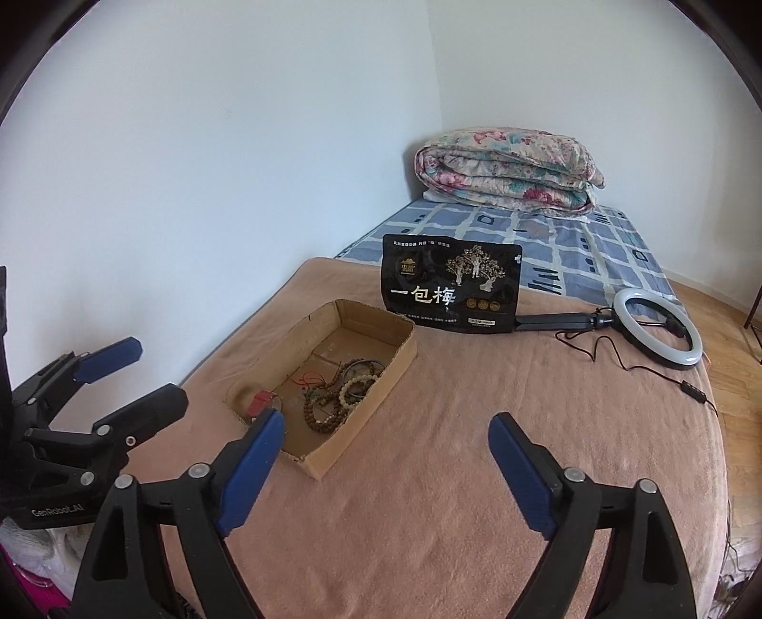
<question>how big is the black snack bag located at (443, 282) lengthwise
In millimetres, please. Leave out the unit.</question>
<answer>231</answer>
<question>What's the distance between the black snack bag located at (443, 282) and the cardboard box located at (342, 332), in millimetres? Leave out the unit.</question>
<answer>194</answer>
